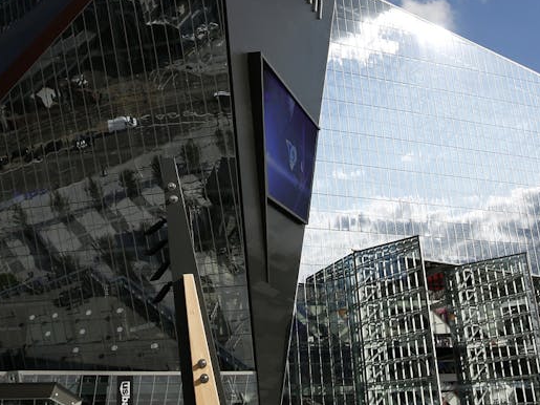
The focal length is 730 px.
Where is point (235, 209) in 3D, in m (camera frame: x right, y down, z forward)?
(-1.62, 0.20, 33.26)

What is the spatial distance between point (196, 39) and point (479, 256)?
39203mm

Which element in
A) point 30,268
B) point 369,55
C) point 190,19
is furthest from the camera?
point 369,55

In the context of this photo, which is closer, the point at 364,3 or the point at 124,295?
the point at 124,295

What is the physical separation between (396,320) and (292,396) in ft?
27.0

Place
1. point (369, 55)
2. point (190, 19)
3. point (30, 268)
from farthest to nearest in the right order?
point (369, 55) > point (30, 268) > point (190, 19)

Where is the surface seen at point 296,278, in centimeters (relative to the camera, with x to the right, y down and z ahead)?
(143, 420, 4276)

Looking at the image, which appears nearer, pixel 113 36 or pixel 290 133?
pixel 113 36

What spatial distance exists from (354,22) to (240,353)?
1172 inches

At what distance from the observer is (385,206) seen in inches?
2153

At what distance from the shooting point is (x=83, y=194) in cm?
3477

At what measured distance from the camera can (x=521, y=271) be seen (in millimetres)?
53329

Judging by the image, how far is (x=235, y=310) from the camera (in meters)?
35.5

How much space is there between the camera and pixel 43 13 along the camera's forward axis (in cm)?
3590

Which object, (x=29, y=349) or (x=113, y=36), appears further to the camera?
(x=29, y=349)

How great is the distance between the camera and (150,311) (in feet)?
118

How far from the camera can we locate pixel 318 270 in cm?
4954

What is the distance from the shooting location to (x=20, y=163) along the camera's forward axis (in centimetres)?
3533

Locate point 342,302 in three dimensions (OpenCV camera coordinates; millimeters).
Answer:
(4694, 6403, 49529)

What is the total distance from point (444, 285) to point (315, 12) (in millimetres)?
21096

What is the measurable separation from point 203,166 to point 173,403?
42.2ft

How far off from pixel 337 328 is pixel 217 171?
20.0 metres

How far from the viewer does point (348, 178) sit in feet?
174
